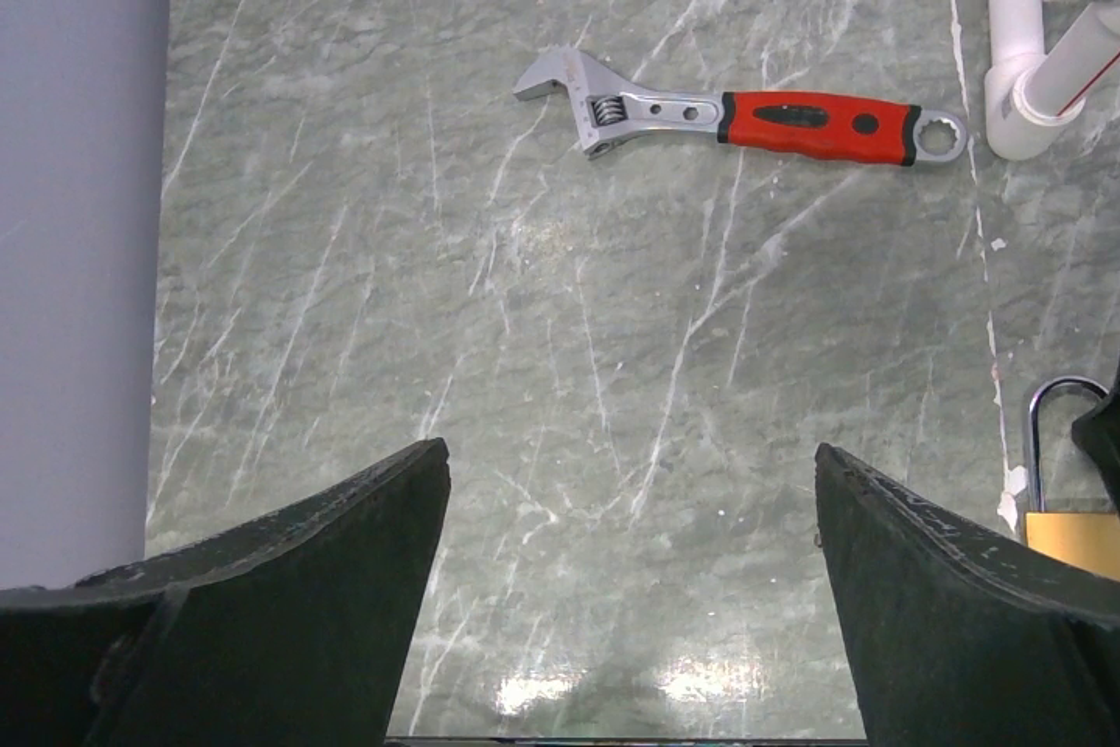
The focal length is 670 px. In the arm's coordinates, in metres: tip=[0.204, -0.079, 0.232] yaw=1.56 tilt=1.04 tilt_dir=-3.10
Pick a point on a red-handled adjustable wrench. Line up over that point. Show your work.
Red-handled adjustable wrench: pixel (747, 122)
Spot straight below the gripper: (686, 471)
Error right in the picture ~ 0.035 m
Error up in the picture ~ 0.192 m
Picture right, in the arm's axes = (cos(yaw), sin(yaw)) = (cos(1.56), sin(1.56)) = (0.011, 1.000)
Picture up, in the arm's axes = (-sin(yaw), cos(yaw)) = (-1.000, 0.011)
Move = error right * picture right + error up * picture up = 0.035 * (0.011, 1.000) + 0.192 * (-1.000, 0.011) = (-0.192, 0.037) m
Target = tip + move = (0.204, -0.079) + (-0.192, 0.037) = (0.012, -0.042) m
Length of the move = sqrt((-0.192)**2 + 0.037**2) = 0.196 m
Lined up before moving (within 0.02 m)? 0.196 >= 0.02, so no
